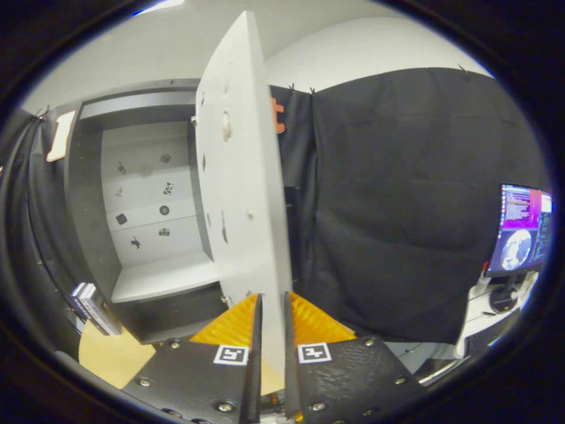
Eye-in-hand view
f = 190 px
camera distance point (301,281) minus point (377,201): 42.7 cm
camera-to-point (346,265) distance: 117.3 cm
distance from camera to point (364,241): 106.1 cm
spatial distance the bare white shelf @ (164,280) to point (316,92): 148.2 cm
measured depth of the bare white shelf @ (164,280): 44.0 cm
